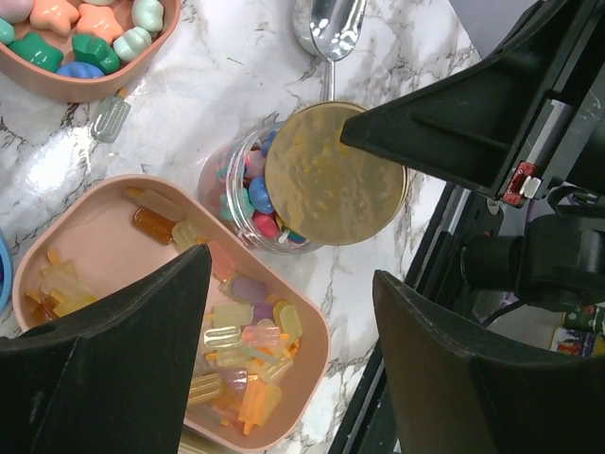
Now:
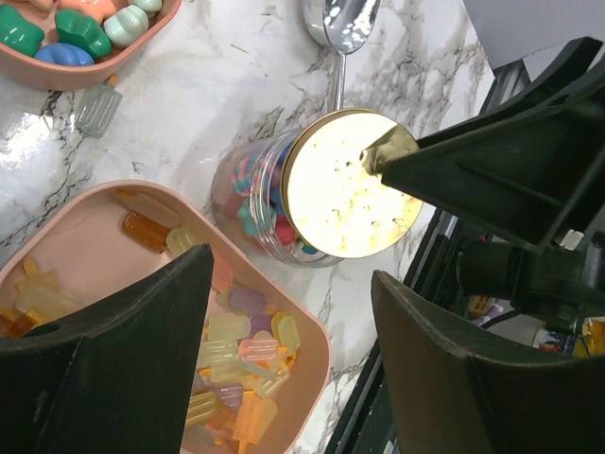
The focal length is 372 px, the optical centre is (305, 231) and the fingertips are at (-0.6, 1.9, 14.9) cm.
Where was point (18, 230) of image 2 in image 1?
[42, 224]
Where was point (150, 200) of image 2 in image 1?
[157, 196]
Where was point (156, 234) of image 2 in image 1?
[162, 227]
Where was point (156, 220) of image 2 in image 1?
[162, 215]
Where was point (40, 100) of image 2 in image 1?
[60, 112]
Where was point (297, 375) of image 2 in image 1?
[300, 363]
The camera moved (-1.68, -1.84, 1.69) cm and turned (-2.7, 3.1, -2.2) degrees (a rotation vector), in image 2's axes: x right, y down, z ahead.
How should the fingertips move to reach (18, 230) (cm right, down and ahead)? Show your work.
In image 1: (42, 224)
Lens distortion: small
With the camera's turn undone = (42, 224) rotated by (2.7, -3.1, 2.2) degrees = (11, 195)
Shift in y = 195 - 230 = -35 px
Pixels from centre = 195 - 231 = -36 px
Depth = (focal length · move down - pixels from centre · move ahead) / shift = (372 · (-1.84) - (-36) · 1.69) / (-35) = (-684.48 - (-60.84)) / (-35) = -623.64 / (-35) = 17.8 cm
Right of the camera ≈ -13.9 cm
Down from the camera ≈ -0.1 cm
From the fingertips = (right, down, depth) - fingertips = (-13.9, -0.1, 17.8) - (-0.6, 1.9, 14.9) = (-13.3, -2.0, 2.9) cm
Is that point where the fingertips would close? no
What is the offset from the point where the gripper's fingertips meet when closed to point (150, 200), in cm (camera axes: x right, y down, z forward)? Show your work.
In image 1: (157, 196)
Lens distortion: small
With the camera's turn undone = (157, 196) rotated by (2.7, -3.1, 2.2) degrees = (134, 171)
Shift in y = 171 - 200 = -29 px
Pixels from centre = 171 - 231 = -60 px
Depth = (focal length · move down - pixels from centre · move ahead) / shift = (372 · (-1.84) - (-60) · 1.69) / (-29) = (-684.48 - (-101.4)) / (-29) = -583.08 / (-29) = 20.1 cm
Right of the camera = (x - centre x) · depth / focal length = (150 - 305) · 20.1 / 372 = -8.4 cm
Down from the camera = (y - centre y) · depth / focal length = (200 - 231) · 20.1 / 372 = -1.7 cm
From the fingertips = (right, down, depth) - fingertips = (-8.4, -1.7, 20.1) - (-0.6, 1.9, 14.9) = (-7.8, -3.6, 5.2) cm
Is that point where the fingertips would close? no
